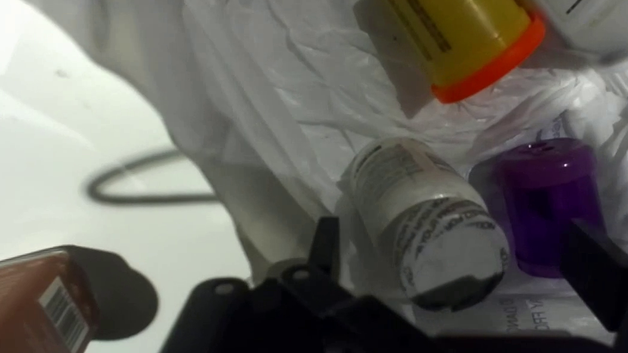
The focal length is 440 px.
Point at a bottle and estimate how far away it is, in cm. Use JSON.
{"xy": [438, 238], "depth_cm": 14.4}
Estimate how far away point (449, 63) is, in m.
0.169
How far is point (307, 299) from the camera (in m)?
0.106
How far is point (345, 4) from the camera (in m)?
0.186
